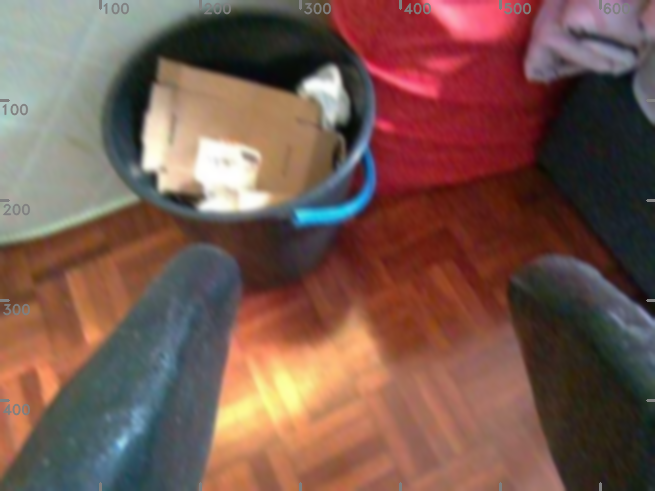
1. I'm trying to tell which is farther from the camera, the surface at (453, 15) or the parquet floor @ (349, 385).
the parquet floor @ (349, 385)
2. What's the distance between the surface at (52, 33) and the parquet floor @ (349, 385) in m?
0.568 m
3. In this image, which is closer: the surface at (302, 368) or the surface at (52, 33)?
the surface at (52, 33)
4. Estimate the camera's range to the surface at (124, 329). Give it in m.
0.070 m
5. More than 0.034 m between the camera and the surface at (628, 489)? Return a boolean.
true
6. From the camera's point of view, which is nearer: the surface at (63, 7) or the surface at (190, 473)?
the surface at (190, 473)
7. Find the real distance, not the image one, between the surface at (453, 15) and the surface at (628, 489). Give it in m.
0.568 m
